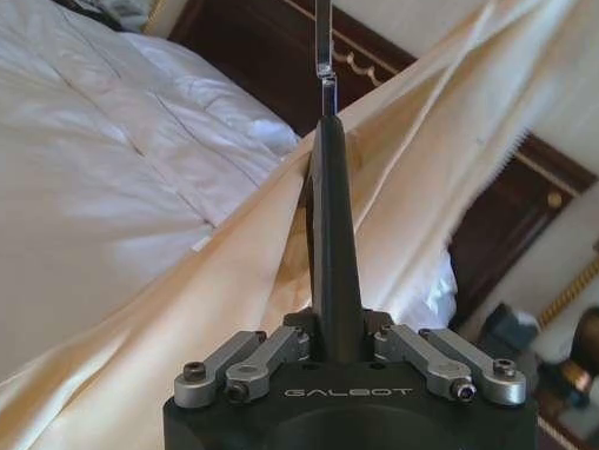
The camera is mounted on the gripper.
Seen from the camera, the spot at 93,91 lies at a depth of 1.14m.
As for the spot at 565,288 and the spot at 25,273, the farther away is the spot at 565,288.
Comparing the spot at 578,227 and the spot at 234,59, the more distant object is the spot at 234,59.
